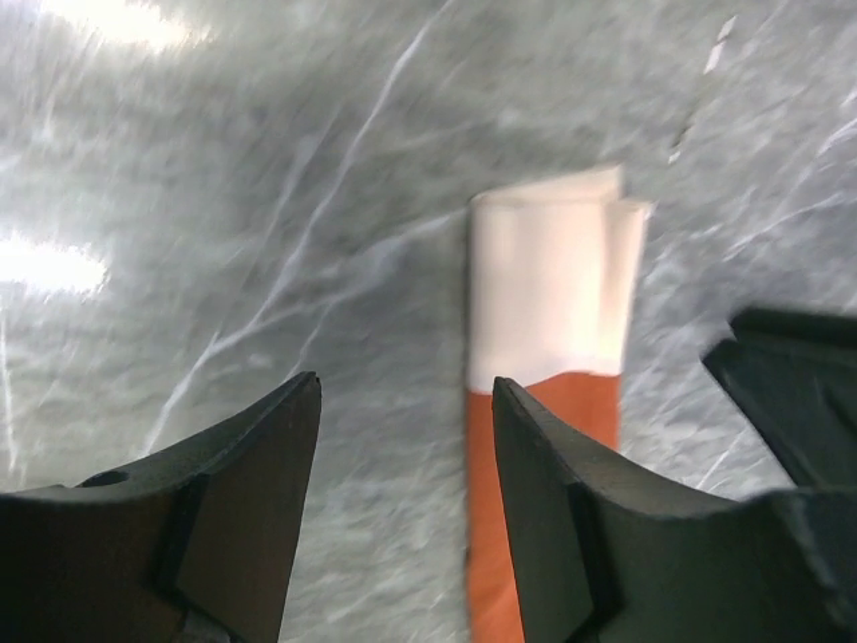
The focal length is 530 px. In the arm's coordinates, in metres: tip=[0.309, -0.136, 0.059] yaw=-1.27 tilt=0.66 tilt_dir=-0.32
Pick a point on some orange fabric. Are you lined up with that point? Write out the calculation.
Orange fabric: at (581, 398)
Going straight down, the gripper lands at: (354, 328)
Error right in the image ≈ 0.100 m
Error up in the image ≈ -0.045 m
Image right, in the arm's axes = (cos(yaw), sin(yaw)) = (cos(-1.27), sin(-1.27)) = (0.296, -0.955)
Image up, in the arm's axes = (-sin(yaw), cos(yaw)) = (0.955, 0.296)
Move = error right · image right + error up · image up = 0.100 · (0.296, -0.955) + (-0.045) · (0.955, 0.296) = (-0.013, -0.109) m
New position = tip + move = (0.309, -0.136) + (-0.013, -0.109) = (0.296, -0.245) m
Distance to move = √((-0.013)² + (-0.109)²) = 0.110 m
Lined up (within 0.02 m)? 0.110 ≥ 0.02, so no
